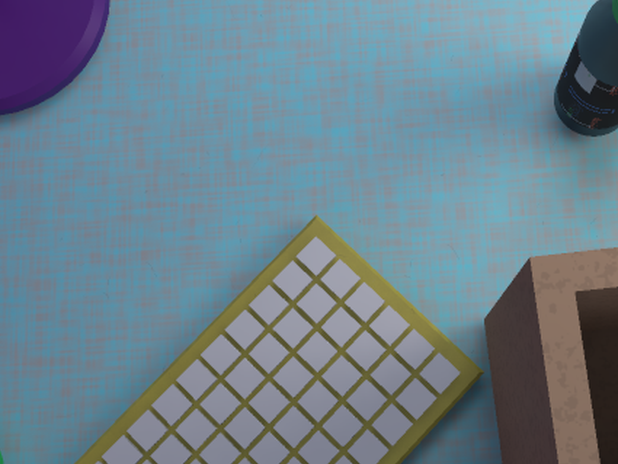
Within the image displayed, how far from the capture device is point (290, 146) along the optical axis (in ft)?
1.835

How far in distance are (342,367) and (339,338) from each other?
16 millimetres

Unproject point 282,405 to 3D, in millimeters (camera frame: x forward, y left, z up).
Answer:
(511, 14, -95)

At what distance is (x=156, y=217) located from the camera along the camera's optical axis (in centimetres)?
56.0

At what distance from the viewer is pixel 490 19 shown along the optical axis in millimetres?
560

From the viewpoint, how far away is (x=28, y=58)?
0.569 m

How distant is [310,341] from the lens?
1.693ft

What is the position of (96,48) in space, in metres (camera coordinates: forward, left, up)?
(0.579, 0.129, 0.112)

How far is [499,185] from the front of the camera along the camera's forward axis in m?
0.540

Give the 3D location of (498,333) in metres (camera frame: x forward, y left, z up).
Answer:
(0.450, -0.093, -0.050)

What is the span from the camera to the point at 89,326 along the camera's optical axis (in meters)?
0.552

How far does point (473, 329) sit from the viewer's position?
1.727ft

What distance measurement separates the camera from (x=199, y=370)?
52.0 cm
